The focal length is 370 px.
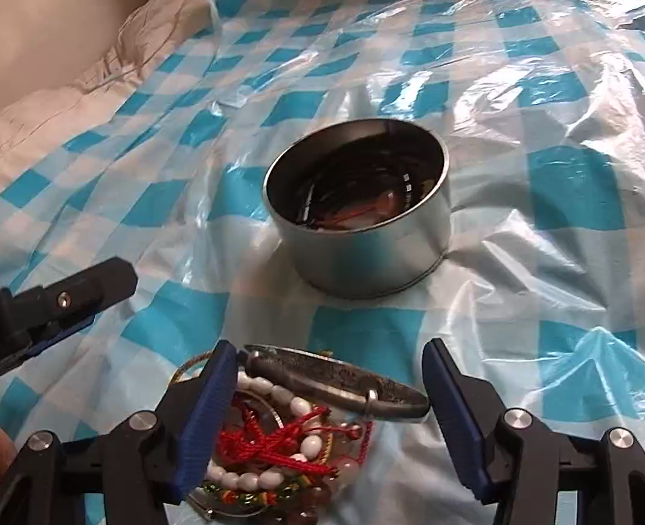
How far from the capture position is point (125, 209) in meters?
0.32

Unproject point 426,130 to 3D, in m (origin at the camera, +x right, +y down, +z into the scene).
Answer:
(0.057, -0.073, 0.191)

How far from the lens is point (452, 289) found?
0.577 feet

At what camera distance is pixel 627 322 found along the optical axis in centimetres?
12.9

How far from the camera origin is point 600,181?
0.16 metres

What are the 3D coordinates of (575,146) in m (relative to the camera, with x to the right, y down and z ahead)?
(0.153, -0.070, 0.179)

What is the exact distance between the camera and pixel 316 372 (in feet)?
0.43

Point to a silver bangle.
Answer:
[340, 383]

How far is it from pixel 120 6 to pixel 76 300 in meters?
1.01

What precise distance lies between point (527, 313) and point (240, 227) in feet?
0.60

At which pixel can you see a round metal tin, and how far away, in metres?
(363, 238), 0.159 metres

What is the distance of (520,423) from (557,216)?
14.2cm

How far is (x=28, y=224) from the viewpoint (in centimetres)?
29.0

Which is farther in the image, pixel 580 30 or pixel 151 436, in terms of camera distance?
pixel 580 30

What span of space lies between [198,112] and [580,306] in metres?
0.41

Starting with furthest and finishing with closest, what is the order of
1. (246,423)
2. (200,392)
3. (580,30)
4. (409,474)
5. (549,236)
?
(580,30)
(549,236)
(246,423)
(409,474)
(200,392)

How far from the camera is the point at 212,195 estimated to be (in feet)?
0.92

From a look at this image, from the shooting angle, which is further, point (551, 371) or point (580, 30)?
point (580, 30)

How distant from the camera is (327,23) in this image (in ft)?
1.79
